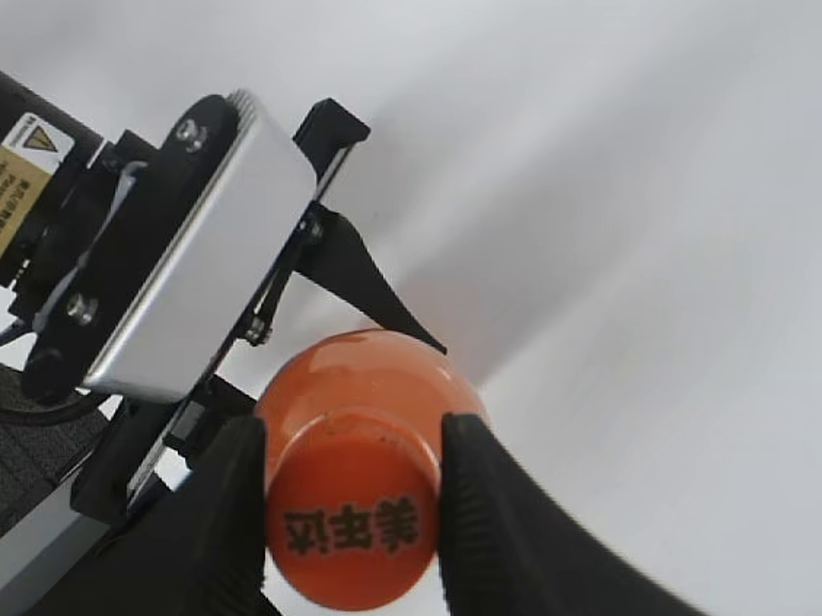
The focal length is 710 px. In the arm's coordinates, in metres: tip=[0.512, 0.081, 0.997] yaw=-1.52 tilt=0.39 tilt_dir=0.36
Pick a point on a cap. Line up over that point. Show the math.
Cap: at (353, 543)
Where the gripper would land: (356, 471)
Offset right in the picture ≈ 0.001 m
Offset up in the picture ≈ -0.009 m
Picture right, in the arm's axes = (cos(yaw), sin(yaw)) = (cos(-1.52), sin(-1.52)) = (0.051, -0.999)
Picture up, in the arm's axes = (-sin(yaw), cos(yaw)) = (0.999, 0.051)
Move = offset right × picture right + offset up × picture up = 0.001 × (0.051, -0.999) + (-0.009) × (0.999, 0.051) = (-0.009, -0.001) m
New position = tip + move = (0.512, 0.081) + (-0.009, -0.001) = (0.503, 0.080) m
Length of the move = √((-0.009)² + (-0.001)²) = 0.009 m
Lined up before the move (within 0.02 m)? 0.009 < 0.02, so yes
